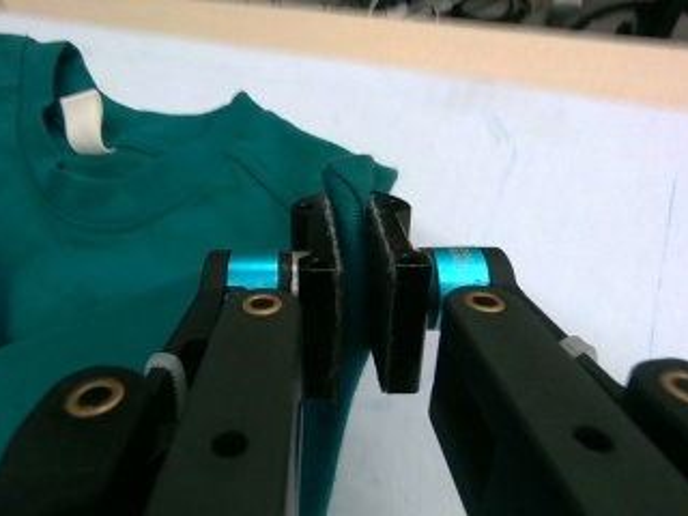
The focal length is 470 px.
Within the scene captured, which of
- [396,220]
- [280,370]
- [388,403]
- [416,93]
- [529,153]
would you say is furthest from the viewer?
[416,93]

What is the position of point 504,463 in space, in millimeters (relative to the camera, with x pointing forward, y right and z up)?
(60, 20, -26)

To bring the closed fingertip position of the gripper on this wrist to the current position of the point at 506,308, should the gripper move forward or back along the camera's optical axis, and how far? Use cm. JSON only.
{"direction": "back", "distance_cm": 3.7}

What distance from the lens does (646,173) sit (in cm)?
23.5

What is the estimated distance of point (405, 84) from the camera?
0.294 m

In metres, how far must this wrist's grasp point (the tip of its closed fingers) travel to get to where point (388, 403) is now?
0.097

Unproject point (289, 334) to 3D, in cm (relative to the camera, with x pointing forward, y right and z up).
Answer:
(6.8, -0.8, -1.1)

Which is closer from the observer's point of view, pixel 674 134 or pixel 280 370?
pixel 280 370

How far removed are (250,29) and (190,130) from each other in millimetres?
148

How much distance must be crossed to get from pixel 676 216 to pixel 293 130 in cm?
19.1

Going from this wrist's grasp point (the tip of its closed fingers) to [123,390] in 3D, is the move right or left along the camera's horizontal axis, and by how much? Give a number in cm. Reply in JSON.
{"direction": "left", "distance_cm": 2.9}

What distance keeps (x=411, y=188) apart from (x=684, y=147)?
0.435 feet

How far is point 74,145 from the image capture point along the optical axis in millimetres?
265

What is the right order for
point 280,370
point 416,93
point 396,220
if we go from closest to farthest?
1. point 280,370
2. point 396,220
3. point 416,93

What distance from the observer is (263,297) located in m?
0.077

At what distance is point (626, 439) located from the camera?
0.173ft

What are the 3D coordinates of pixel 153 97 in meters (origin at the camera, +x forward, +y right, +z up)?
(0.322, -0.136, 0.114)

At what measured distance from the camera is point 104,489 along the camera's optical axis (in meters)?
0.046

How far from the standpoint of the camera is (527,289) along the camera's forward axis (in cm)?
21.1

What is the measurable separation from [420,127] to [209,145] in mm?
121

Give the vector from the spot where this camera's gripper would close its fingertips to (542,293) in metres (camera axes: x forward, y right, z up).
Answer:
(0.097, 0.086, -0.009)

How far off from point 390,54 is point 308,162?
0.123 metres

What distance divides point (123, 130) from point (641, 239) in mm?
289

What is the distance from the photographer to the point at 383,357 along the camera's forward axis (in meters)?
0.091

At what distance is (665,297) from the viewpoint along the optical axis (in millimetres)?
202

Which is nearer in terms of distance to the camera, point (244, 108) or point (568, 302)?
point (568, 302)

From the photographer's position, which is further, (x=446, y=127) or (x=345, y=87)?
(x=345, y=87)
